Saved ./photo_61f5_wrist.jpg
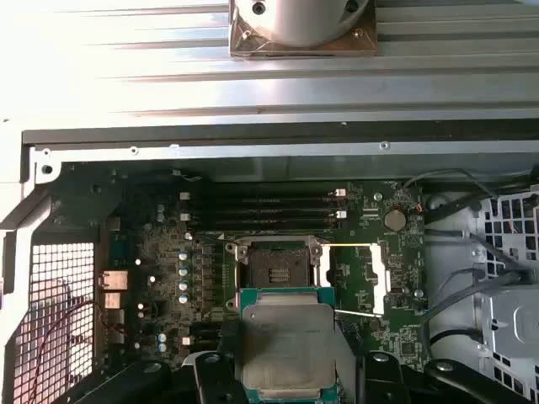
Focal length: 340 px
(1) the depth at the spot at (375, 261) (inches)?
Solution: 12.7
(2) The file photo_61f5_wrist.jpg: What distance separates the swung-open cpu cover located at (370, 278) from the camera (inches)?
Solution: 12.7
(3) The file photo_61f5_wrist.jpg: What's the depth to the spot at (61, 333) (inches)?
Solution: 9.7
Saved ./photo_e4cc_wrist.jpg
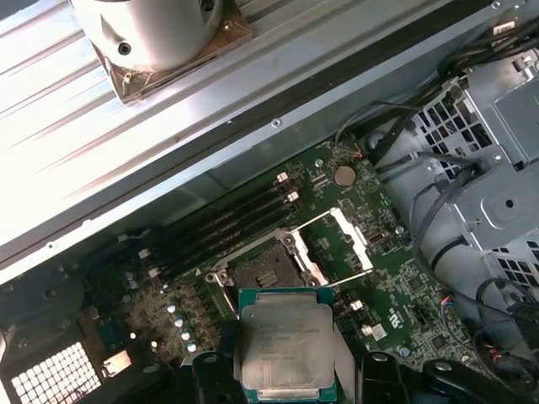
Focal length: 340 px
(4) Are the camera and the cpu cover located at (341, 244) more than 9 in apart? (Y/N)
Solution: Y
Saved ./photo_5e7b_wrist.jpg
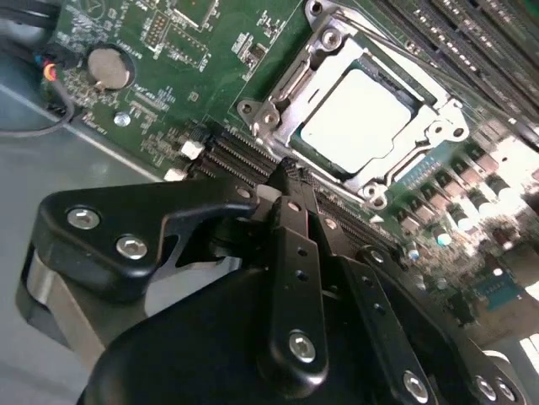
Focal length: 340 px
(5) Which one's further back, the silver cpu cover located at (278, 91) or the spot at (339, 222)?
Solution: spot at (339, 222)
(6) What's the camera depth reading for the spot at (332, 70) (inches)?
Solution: 6.0
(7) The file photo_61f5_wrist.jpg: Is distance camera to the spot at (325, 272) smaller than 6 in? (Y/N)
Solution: N
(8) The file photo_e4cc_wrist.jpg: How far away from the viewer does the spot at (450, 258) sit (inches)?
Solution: 13.0
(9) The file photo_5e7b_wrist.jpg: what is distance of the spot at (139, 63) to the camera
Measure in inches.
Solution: 6.5
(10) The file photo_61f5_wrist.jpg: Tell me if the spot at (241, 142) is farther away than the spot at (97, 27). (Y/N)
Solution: N
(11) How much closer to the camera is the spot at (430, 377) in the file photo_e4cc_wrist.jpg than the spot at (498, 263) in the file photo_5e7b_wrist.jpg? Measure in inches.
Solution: 4.1
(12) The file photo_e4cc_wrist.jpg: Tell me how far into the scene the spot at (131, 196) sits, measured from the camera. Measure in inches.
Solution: 7.0
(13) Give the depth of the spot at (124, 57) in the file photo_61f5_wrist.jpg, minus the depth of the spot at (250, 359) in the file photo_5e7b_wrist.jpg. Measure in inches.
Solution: 12.2
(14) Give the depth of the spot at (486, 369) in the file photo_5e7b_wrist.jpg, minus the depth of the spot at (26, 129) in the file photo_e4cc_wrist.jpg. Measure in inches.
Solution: -11.0
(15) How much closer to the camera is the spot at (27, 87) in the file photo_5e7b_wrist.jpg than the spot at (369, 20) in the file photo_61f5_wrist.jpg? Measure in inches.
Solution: 6.9
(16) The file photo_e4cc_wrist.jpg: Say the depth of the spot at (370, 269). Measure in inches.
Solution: 12.5
